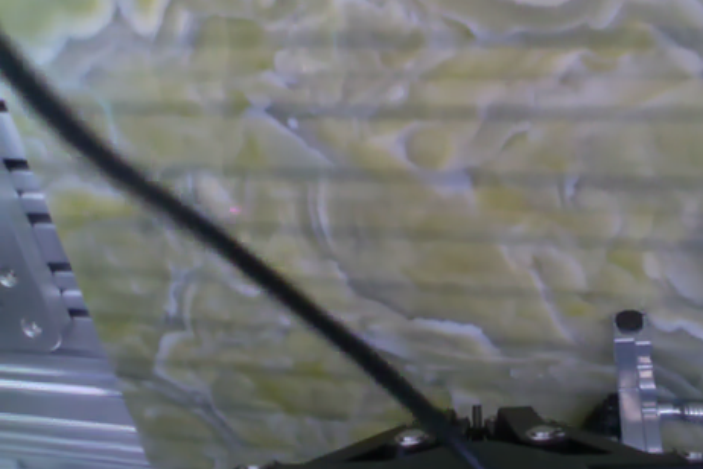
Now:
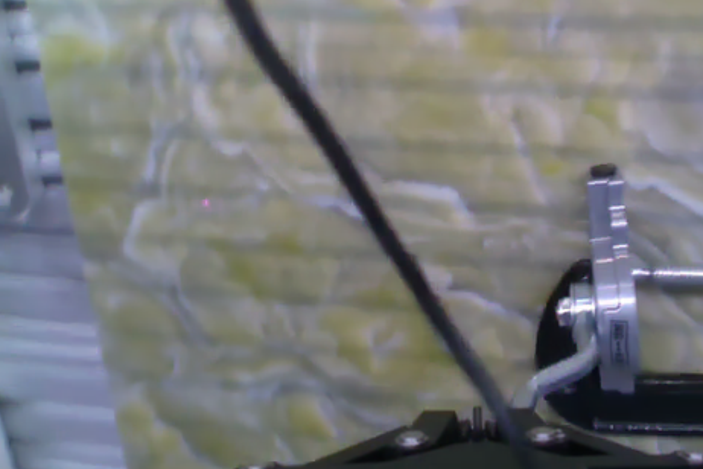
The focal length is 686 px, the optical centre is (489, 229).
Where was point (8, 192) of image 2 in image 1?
[37, 330]
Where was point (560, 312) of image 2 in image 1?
hidden
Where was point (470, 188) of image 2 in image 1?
[494, 325]
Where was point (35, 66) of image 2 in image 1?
[46, 218]
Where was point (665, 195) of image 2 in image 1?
[694, 336]
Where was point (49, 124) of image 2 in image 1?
[68, 266]
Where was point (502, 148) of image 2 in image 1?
[524, 292]
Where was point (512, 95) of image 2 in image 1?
[531, 245]
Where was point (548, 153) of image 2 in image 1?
[572, 296]
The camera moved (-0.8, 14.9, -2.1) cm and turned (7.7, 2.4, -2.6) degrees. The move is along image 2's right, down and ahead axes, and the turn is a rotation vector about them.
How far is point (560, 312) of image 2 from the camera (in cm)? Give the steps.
Match in image 1: hidden, so can't triangulate
Depth by eye ≈ 41.5 cm
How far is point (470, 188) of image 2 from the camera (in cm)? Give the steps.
Match in image 1: (494, 325)
Lens distortion: small
Corrected for the turn = (494, 325) rotated by (-7.7, -2.4, 2.6) degrees = (458, 421)
Disparity in y = 421 − 188 = 233 px
Pixels from centre = 421 − 229 = 192 px
Depth = (focal length × move down − pixels from centre × move ahead) ÷ disparity = (686 × 14.9 − 192 × (-2.1)) ÷ 233 = (10221.4 − (-403.2)) ÷ 233 = 10624.6 ÷ 233 = 45.6 cm
